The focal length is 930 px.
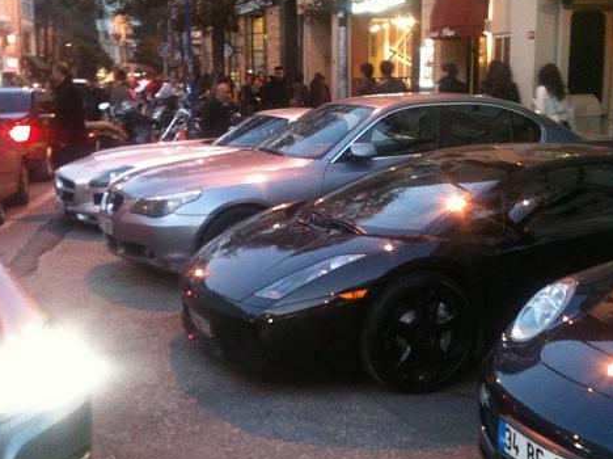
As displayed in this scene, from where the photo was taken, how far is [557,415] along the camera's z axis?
10.1 ft

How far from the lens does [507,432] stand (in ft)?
10.9

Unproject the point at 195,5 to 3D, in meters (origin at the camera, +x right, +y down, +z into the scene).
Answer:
(-2.34, -4.72, 19.73)

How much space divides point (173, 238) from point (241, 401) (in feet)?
8.12

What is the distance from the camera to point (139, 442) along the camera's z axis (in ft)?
14.3

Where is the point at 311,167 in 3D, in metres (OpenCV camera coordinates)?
(0.04, -0.49, 7.32)

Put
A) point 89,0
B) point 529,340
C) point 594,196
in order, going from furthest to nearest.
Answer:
point 89,0 > point 594,196 > point 529,340

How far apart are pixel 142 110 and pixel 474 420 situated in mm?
13979

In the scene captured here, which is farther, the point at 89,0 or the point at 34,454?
the point at 89,0

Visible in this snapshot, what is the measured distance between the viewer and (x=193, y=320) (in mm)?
5365

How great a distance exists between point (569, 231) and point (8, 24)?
252 ft

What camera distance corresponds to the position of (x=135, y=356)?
5682 millimetres

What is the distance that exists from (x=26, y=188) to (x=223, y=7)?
838 centimetres

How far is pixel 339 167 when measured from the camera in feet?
24.1

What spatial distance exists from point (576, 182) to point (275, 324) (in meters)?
1.97

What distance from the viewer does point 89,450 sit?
3.24 meters

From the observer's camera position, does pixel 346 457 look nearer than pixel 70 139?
Yes

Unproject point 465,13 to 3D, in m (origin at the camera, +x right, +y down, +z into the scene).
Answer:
(2.66, -3.60, 15.57)

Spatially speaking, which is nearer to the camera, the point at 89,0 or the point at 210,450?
the point at 210,450

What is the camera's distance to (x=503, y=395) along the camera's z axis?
3.40m

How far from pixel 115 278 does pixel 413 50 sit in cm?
1335

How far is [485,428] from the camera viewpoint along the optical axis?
3538 mm

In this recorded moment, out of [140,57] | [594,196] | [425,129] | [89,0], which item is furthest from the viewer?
[140,57]
